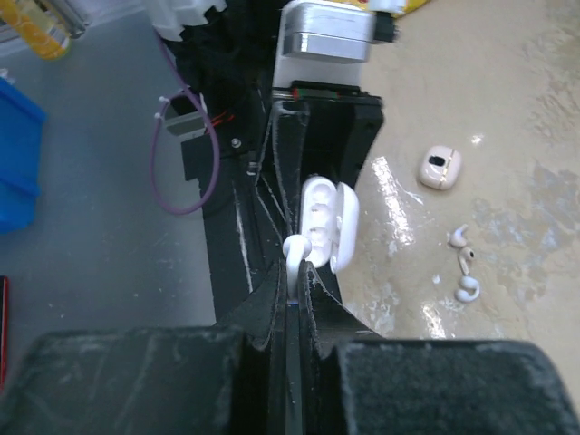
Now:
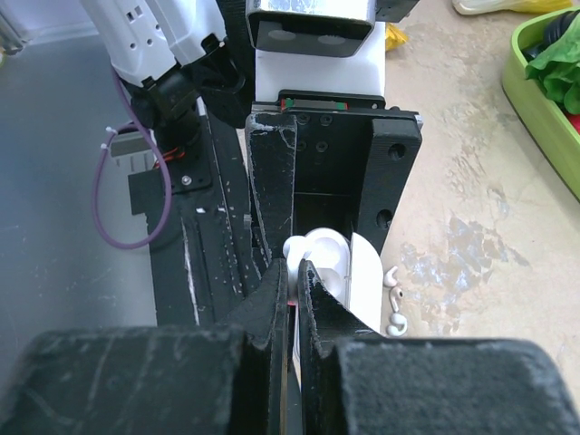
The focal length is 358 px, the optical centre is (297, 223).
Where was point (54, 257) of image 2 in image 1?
[118, 224]
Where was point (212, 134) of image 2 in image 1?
[261, 96]
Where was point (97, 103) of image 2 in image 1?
[151, 75]
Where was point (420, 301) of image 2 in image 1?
[496, 263]
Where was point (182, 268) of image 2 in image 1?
[234, 231]
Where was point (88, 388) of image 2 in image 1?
on the gripper
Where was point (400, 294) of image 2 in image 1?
[470, 254]
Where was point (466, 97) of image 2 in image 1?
[555, 23]
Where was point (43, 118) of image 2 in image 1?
[105, 94]
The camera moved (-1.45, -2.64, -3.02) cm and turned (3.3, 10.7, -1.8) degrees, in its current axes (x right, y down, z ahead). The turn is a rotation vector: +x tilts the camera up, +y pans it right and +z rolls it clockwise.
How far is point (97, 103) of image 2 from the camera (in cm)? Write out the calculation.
Match in image 1: (151, 75)
Lens distortion: small
Without the rotation = (151, 75) rotated by (-3.3, -10.7, 1.8) degrees = (75, 79)
Shift in y = 79 - 103 = -24 px
Pixels from centre = 79 - 223 = -144 px
Depth = (focal length * move down - pixels from centre * move ahead) / shift = (358 * (-2.64) - (-144) * (-3.02)) / (-24) = (-945.12 - 434.88) / (-24) = -1380 / (-24) = 57.5 cm
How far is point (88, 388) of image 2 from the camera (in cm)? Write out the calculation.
Match in image 1: it moves with the camera, so can't triangulate
Estimated depth ≈ 3.1 cm
